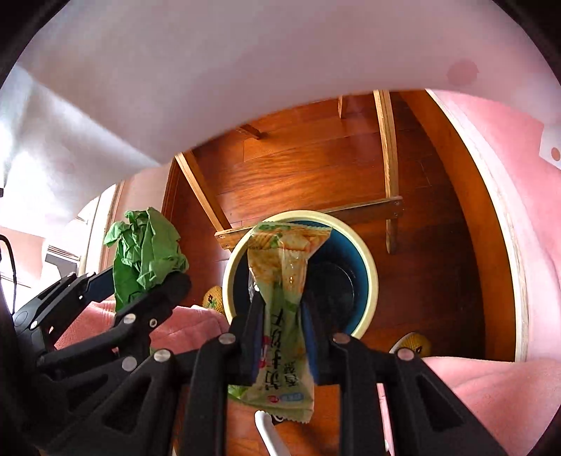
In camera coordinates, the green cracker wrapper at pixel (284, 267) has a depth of 4.5 inches.
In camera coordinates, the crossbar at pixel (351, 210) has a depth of 15.7 inches.
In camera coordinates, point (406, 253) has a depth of 19.0 inches.
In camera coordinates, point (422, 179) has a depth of 20.2 inches.
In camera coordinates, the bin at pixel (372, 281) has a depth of 10.7 inches.
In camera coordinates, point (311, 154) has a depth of 26.0 inches.
